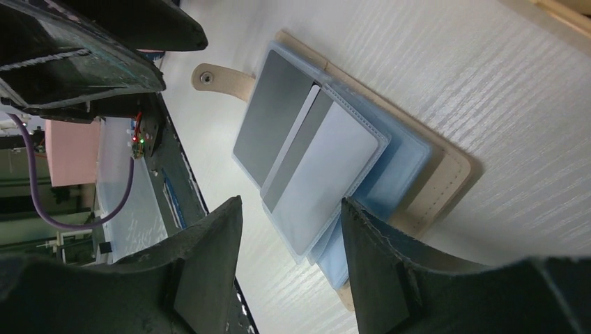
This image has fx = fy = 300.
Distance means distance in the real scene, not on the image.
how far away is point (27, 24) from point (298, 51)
13.7 cm
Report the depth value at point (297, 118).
18.5 cm
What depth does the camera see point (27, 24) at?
13.5 cm
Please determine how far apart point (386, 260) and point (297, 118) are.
12.3 cm
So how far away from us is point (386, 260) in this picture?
7.6 cm
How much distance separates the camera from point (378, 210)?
14.3 cm
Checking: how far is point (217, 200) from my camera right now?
29.8 cm
